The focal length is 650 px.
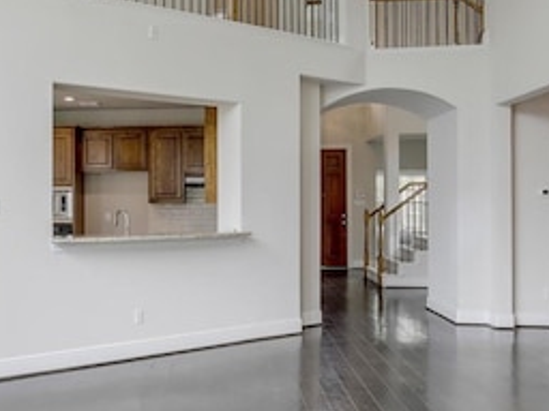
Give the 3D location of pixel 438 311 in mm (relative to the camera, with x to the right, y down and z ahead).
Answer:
(1784, 1224, 8213)

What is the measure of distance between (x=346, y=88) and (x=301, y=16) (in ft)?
2.98

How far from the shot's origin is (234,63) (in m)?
5.96

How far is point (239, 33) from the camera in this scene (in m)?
5.99

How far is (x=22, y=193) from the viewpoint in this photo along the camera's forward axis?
4432 millimetres

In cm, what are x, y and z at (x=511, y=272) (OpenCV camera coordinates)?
(231, 69, 747)

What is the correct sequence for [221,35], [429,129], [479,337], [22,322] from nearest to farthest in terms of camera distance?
[22,322]
[221,35]
[479,337]
[429,129]

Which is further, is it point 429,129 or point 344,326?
point 429,129

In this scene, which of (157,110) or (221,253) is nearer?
(221,253)

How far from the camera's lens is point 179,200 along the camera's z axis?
897cm

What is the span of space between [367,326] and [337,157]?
20.4ft

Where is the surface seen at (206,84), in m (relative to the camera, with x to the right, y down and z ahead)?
(-0.62, -1.07, 5.71)

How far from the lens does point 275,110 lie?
20.7ft

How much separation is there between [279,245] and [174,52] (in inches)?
82.8

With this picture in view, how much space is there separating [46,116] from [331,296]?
18.7 feet

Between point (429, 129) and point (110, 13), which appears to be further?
point (429, 129)

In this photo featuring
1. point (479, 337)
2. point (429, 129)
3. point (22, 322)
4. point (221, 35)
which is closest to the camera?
point (22, 322)

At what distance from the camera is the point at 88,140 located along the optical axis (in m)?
8.73

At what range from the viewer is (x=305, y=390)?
182 inches

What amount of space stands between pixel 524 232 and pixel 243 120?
334cm

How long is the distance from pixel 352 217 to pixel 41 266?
29.2ft

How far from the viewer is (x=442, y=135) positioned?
8.04m

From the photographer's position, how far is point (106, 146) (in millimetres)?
8770
